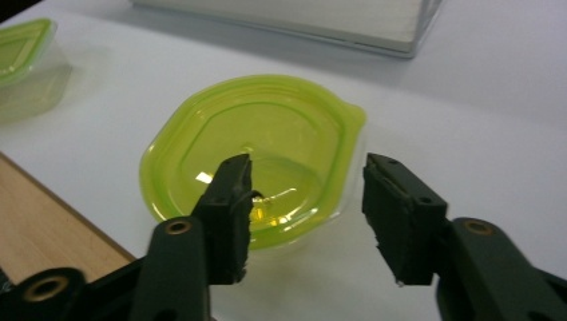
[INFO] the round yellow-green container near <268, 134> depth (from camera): 8.2 inches
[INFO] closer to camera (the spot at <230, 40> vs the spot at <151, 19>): the spot at <230, 40>
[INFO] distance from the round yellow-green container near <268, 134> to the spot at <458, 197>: 5.1 inches
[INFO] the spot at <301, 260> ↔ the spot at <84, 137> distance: 9.1 inches
